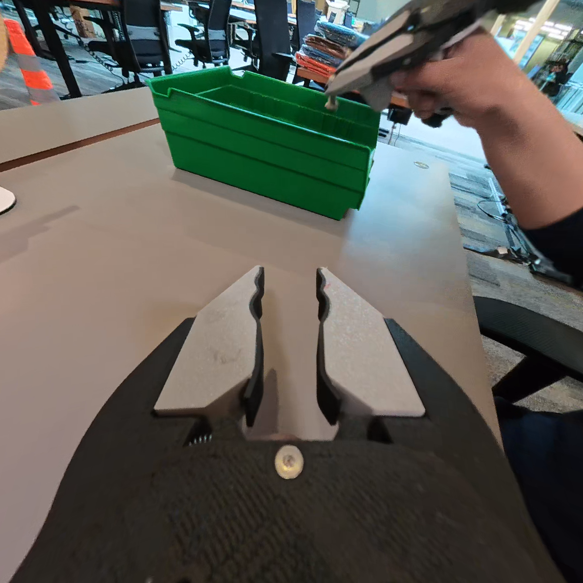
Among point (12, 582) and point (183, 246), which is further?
point (183, 246)

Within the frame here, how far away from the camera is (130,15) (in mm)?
1953

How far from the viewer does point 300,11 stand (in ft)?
6.81

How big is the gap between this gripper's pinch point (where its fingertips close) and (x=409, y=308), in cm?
17.2

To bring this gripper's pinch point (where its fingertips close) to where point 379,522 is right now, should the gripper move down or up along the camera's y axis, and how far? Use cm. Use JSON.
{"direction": "down", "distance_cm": 5.4}

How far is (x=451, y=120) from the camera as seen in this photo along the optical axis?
4588mm

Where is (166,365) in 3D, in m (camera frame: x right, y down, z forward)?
(-0.038, 0.023, 0.075)

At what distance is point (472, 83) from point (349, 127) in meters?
0.20

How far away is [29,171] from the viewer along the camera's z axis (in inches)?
12.06

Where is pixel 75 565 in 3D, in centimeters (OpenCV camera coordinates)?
(-3.3, 4.2, 3.8)

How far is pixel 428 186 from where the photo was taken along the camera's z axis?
496 mm

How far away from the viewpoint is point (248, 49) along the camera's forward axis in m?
3.65

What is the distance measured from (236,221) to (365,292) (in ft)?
0.59

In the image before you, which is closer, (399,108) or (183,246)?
(183,246)

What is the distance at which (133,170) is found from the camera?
347 mm

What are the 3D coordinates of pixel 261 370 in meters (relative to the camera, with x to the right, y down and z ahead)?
(-0.009, 0.025, 0.077)

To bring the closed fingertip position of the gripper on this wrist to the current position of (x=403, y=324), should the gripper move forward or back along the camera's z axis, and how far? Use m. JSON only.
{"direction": "forward", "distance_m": 0.095}

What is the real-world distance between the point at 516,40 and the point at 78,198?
7725mm

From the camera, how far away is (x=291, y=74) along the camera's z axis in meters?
4.15

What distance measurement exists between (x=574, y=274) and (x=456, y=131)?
5463 mm

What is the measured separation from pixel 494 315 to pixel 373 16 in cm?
731.5

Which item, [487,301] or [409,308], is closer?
[409,308]

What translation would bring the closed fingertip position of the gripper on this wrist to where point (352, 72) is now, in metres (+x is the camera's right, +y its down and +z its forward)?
(0.069, -0.232, 0.123)

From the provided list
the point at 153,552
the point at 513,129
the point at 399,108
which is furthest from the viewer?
the point at 399,108

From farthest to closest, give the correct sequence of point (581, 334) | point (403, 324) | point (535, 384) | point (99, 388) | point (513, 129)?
point (535, 384)
point (581, 334)
point (513, 129)
point (403, 324)
point (99, 388)

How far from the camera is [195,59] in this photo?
3.07m
